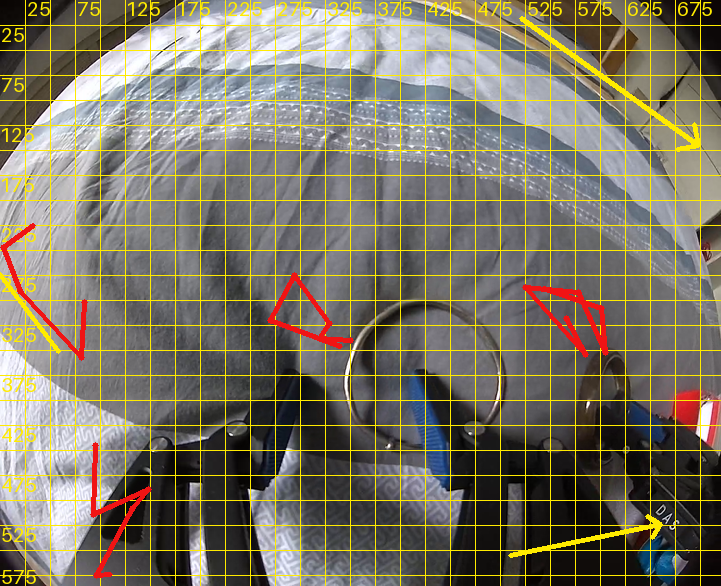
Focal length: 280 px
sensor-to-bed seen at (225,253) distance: 105 millimeters.
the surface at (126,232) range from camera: 97 millimeters.
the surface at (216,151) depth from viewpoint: 121 millimeters.
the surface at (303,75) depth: 156 millimeters.
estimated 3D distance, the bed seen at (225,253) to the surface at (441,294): 92 millimeters.
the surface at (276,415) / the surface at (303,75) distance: 225 millimeters.
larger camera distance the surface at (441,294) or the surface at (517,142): The surface at (517,142).
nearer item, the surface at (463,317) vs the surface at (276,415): The surface at (276,415).
